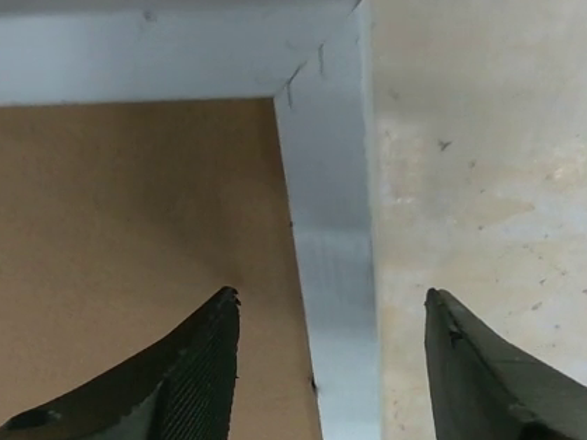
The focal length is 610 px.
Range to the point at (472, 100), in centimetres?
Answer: 13.7cm.
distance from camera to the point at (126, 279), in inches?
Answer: 6.9in.
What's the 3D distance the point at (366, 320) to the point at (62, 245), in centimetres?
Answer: 8.6cm.
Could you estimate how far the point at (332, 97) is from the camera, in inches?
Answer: 4.5in.
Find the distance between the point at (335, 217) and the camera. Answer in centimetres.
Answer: 13.2cm.
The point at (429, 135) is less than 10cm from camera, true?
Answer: No.
